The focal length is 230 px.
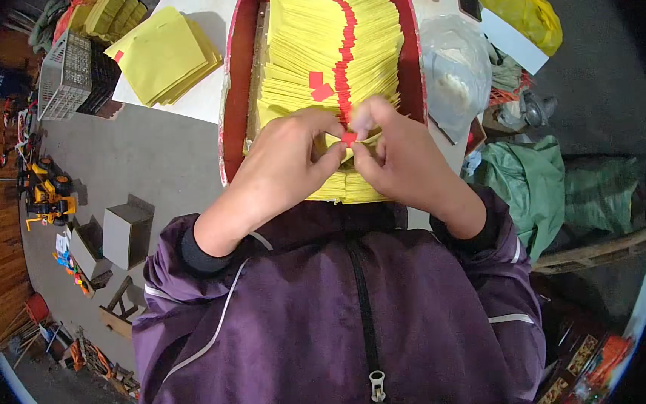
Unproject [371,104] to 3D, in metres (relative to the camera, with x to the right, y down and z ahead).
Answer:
(0.046, -0.089, 0.197)

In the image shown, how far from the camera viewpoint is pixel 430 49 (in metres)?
0.371

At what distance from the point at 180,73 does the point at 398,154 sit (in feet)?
1.144

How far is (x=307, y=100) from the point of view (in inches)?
9.99

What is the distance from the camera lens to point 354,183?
0.886ft

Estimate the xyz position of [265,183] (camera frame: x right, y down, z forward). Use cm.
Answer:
(-4.7, -1.5, 18.5)

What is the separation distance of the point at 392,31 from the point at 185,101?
0.378 m

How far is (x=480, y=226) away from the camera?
22.0cm

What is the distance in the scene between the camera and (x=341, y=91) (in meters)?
0.256

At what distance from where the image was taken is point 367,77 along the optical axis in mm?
253

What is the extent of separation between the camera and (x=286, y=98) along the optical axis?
0.251 meters

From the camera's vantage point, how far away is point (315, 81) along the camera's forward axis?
0.248 metres

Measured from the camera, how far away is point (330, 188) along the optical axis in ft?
0.883

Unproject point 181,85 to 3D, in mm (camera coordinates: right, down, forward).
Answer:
(-244, -202, 308)
